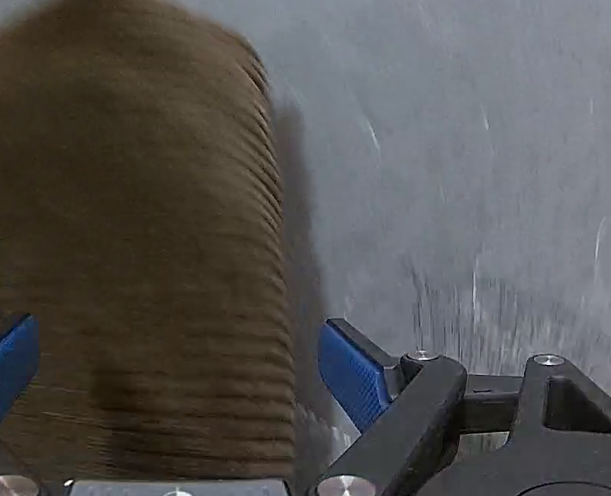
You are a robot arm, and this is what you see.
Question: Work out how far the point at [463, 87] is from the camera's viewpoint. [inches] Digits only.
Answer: 11

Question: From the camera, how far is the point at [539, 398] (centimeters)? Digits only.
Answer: 8

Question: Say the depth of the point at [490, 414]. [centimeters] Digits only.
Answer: 9

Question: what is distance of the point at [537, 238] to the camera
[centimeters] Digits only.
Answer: 23

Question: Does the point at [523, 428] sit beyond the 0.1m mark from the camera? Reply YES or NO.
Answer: NO.

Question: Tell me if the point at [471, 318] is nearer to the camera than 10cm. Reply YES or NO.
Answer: NO.

